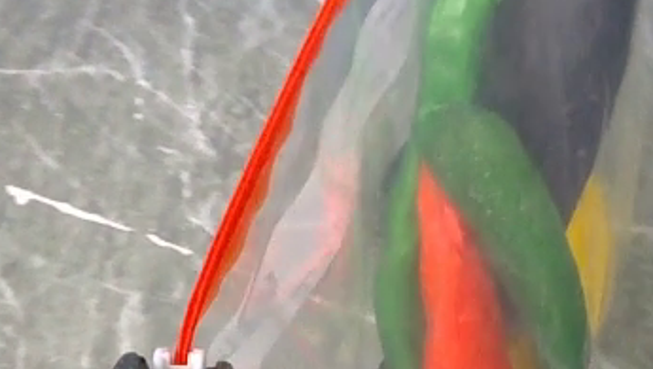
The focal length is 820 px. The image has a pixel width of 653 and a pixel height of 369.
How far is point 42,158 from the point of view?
1.678 feet

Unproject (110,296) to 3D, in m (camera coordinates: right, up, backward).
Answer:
(-0.126, -0.065, -0.463)

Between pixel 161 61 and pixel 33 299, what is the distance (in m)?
0.17

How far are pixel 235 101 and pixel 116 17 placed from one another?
0.11 meters

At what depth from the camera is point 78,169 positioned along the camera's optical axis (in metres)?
0.50

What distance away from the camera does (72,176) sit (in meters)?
0.50

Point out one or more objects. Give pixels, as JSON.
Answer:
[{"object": "red-orange chili", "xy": [458, 328]}, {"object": "dark purple eggplant", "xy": [559, 25]}]

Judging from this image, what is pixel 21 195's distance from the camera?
504 mm

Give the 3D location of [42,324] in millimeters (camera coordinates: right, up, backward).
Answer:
(-169, -83, -466)

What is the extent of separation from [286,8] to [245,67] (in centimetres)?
4.4

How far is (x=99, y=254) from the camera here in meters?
0.47

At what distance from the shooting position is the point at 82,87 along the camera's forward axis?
1.720 ft

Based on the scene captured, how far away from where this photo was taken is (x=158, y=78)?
1.679 feet

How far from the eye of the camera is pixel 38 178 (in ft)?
1.66
